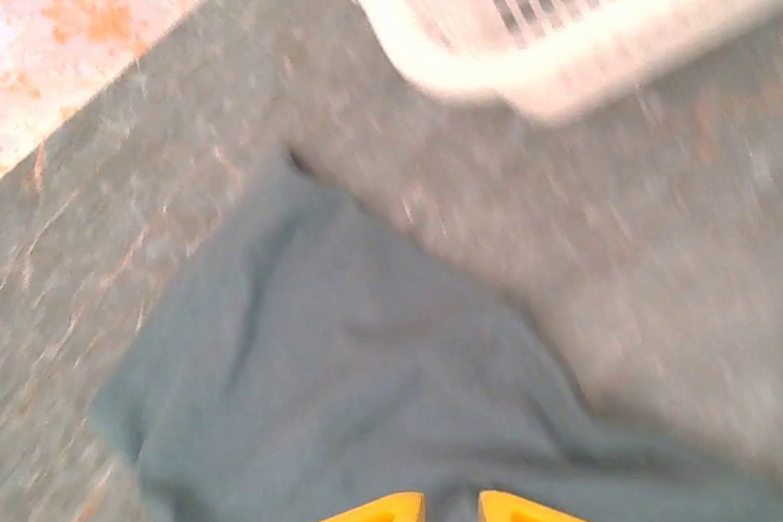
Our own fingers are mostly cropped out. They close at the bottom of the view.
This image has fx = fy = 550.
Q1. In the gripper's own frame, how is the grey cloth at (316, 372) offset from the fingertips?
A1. 70 mm to the left; 79 mm down; 171 mm forward

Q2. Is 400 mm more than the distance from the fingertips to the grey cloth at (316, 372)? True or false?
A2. true

